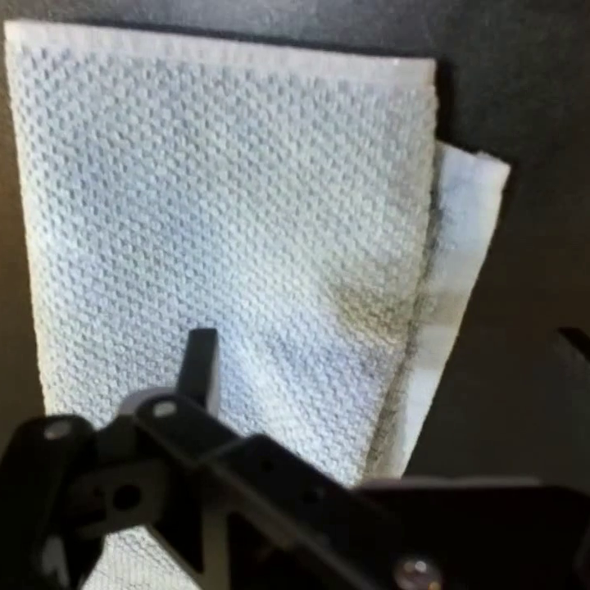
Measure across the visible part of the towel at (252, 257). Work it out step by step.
Physical size ≈ 16.1 cm
Edges: (26, 235), (473, 280)
Size in the image = √((473 - 26)² + (280 - 235)²) = 449 px
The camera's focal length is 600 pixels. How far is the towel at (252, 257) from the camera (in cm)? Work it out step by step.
Distance = focal length × physical size / size in the image = 600 × 16.1 / 449 = 21.5 cm
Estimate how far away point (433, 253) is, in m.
0.21
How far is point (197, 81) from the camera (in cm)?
19.1
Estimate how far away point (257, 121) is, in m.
0.19
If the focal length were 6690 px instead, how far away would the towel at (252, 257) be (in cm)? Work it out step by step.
Distance = focal length × physical size / size in the image = 6690 × 16.1 / 449 = 239.9 cm
